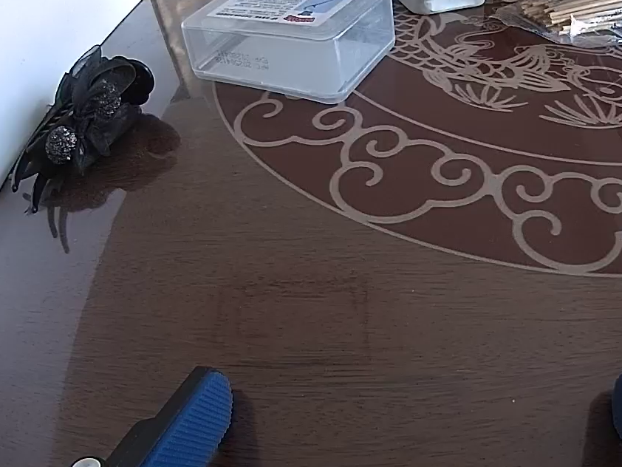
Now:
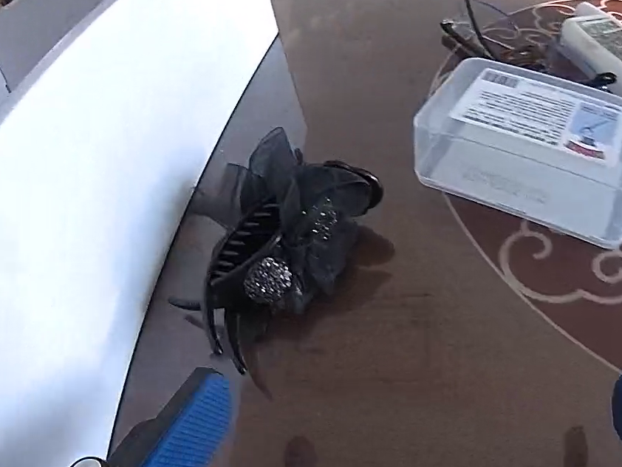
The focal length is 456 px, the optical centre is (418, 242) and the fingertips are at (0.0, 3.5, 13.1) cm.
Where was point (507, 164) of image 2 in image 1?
[241, 42]
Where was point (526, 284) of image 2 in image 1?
[248, 135]
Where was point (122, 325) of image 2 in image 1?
out of view
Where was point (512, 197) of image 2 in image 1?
[248, 70]
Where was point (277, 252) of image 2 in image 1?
[68, 122]
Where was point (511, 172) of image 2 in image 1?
[243, 47]
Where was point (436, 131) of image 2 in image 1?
[194, 27]
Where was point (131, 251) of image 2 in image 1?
out of view
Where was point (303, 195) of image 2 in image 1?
[89, 79]
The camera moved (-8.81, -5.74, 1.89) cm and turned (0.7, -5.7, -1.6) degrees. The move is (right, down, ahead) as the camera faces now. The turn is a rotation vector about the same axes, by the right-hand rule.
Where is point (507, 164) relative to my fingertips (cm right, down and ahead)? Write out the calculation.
In image 1: (241, 42)
Lens distortion: too large to triangulate
Estimated depth ≈ 15.8 cm
Right of the camera ≈ 3.2 cm
Down from the camera ≈ -2.8 cm
Offset = (right, down, depth) - fingertips = (3.2, -2.8, 15.8) - (0.0, 3.5, 13.1) = (3.2, -6.3, 2.7) cm
Would the fingertips close on that exact spot? no
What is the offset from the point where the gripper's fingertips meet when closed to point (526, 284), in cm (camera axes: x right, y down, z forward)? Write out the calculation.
In image 1: (248, 135)
Lens distortion: large, but it has little effect on this depth
Corrected for the turn = (248, 135) rotated by (-0.7, 5.7, 1.6) degrees = (301, 140)
Shift in x = 301 - 526 = -225 px
Pixels from centre = 301 - 418 = -117 px
Depth = (focal length · move right - pixels from centre · move ahead) / shift = (456 · (-8.81) - (-117) · 1.89) / (-225) = (-4017.36 - (-221.13)) / (-225) = -3796.23 / (-225) = 16.9 cm
Right of the camera = (x - centre x) · depth / focal length = (526 - 418) · 16.9 / 456 = 4.0 cm
Down from the camera = (y - centre y) · depth / focal length = (284 - 242) · 16.9 / 456 = 1.6 cm
Offset = (right, down, depth) - fingertips = (4.0, 1.6, 16.9) - (0.0, 3.5, 13.1) = (4.0, -1.9, 3.8) cm
Would the fingertips close on that exact spot? no
